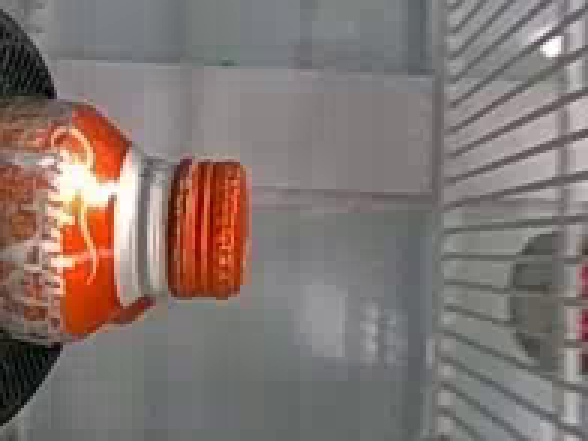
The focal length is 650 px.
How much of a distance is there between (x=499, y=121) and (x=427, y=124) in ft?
0.16

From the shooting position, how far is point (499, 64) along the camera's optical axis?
0.46 metres

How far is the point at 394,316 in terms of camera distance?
0.46 meters

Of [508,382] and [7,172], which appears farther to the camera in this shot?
[508,382]

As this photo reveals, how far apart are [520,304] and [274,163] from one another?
19.3cm

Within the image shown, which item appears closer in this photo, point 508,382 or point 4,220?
point 4,220

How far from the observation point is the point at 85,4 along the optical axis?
1.504ft

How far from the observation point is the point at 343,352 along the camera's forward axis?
0.46m

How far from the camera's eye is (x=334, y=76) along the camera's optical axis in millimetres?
454

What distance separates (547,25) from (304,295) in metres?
0.26

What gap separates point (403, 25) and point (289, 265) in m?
0.19

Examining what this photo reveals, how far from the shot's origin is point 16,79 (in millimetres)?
164

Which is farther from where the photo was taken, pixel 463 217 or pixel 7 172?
pixel 463 217

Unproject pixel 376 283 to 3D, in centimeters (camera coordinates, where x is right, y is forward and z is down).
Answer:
(5.7, 46.2, 4.4)

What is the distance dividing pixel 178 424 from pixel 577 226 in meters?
0.29

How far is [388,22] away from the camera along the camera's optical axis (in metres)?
0.48

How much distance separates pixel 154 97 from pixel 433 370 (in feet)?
0.87

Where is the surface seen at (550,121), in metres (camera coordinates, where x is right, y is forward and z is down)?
(0.177, 0.461, -0.069)

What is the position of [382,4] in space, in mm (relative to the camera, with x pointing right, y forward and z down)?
(64, 477, -158)

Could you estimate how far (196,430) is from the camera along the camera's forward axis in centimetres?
44.9

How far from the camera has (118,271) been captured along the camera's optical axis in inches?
6.26
